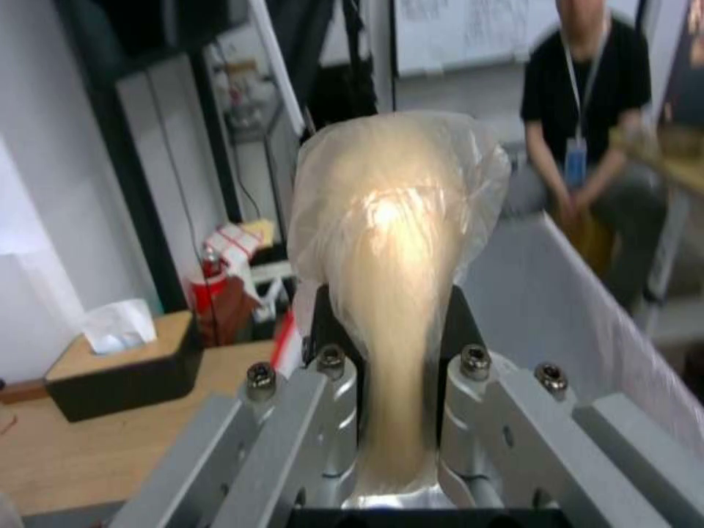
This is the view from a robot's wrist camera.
[request] Can you tell how far the spot at (101, 497) is from the camera?
A. 52.3 centimeters B. 35.2 centimeters
[reply] A.
[request] Depth of the spot at (132, 307) from the viewer?
A. 61.4 centimeters B. 94.7 centimeters C. 39.9 centimeters
[reply] A.
[request] What's the extra depth of the spot at (267, 287) beyond the spot at (115, 28)?
A. 54.1 centimeters B. 88.1 centimeters
[reply] A.
[request] Report the depth value at the spot at (127, 171).
A. 34.7 centimeters B. 70.6 centimeters
[reply] B.
[request] I'm trying to figure out if the spot at (132, 367) or the spot at (155, 95) is closer to the camera. Which?
A. the spot at (155, 95) B. the spot at (132, 367)
[reply] B.
